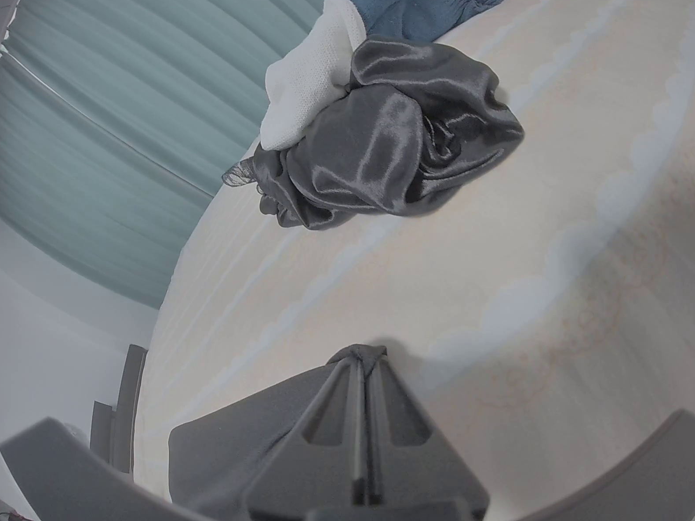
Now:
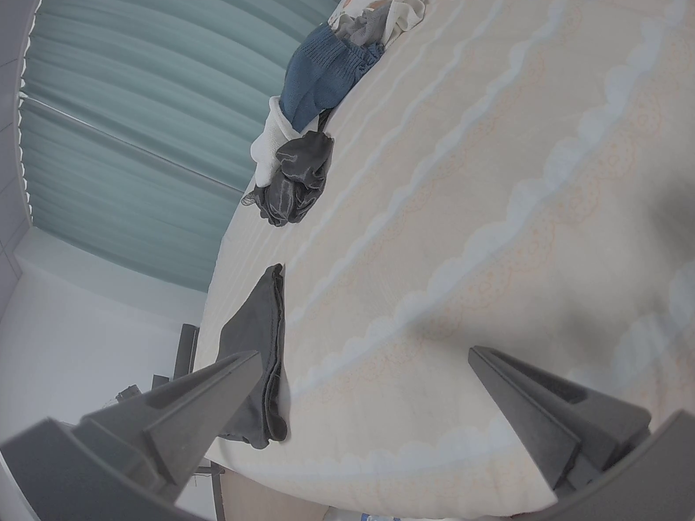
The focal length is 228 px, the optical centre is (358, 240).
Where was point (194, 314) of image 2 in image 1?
[143, 334]
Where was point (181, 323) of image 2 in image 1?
[129, 343]
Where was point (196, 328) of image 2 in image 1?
[144, 350]
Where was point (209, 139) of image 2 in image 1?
[183, 129]
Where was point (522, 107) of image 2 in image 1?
out of view
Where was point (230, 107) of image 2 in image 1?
[213, 94]
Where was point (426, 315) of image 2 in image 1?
out of view
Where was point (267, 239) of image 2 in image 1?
[271, 257]
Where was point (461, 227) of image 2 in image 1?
out of view
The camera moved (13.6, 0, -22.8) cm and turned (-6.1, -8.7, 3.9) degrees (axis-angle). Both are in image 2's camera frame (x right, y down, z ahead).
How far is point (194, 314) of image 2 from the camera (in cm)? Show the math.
In image 1: (143, 334)
Lens distortion: too large to triangulate
Estimated depth ≈ 226.2 cm
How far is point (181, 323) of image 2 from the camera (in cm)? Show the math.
In image 1: (129, 343)
Lens distortion: too large to triangulate
Estimated depth ≈ 211.2 cm
